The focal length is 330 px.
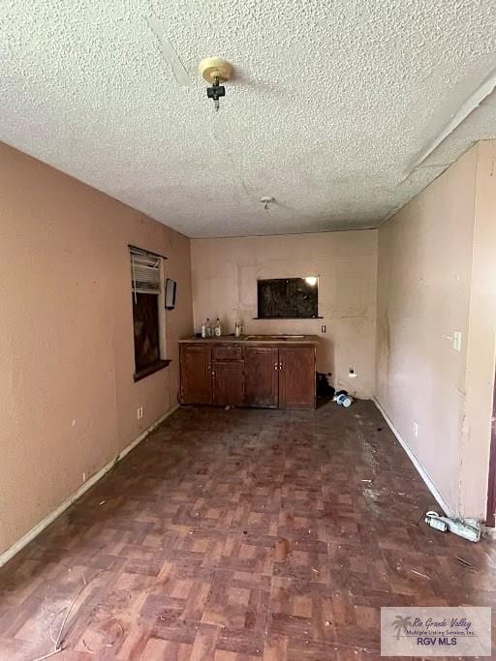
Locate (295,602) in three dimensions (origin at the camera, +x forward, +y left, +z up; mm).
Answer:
(1611, -231, -1310)

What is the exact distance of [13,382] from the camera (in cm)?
197

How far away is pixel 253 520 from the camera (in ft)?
7.24

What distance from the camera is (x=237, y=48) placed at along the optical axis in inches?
46.7

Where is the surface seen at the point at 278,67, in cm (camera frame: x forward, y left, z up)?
(128, -12, 101)

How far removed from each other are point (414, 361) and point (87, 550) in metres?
2.80

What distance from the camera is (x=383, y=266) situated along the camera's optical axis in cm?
418

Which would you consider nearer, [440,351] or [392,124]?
[392,124]

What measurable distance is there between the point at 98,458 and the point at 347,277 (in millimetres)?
3655

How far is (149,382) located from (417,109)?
326 centimetres

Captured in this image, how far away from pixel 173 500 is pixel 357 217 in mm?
3379

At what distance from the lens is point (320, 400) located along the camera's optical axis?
4.61 m

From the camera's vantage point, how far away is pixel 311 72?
1314mm

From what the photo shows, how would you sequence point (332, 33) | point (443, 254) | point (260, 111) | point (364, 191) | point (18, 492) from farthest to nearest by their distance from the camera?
point (364, 191) → point (443, 254) → point (18, 492) → point (260, 111) → point (332, 33)

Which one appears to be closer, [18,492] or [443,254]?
[18,492]

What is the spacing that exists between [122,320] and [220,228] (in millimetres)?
1850

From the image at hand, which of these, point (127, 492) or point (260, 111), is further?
point (127, 492)

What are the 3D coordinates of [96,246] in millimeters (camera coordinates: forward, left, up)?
(2736, 1239, 689)

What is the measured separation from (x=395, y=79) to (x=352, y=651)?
2359mm

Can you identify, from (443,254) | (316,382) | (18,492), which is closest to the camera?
(18,492)

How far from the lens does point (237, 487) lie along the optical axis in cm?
260

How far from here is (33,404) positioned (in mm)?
2111

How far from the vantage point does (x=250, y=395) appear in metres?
4.38
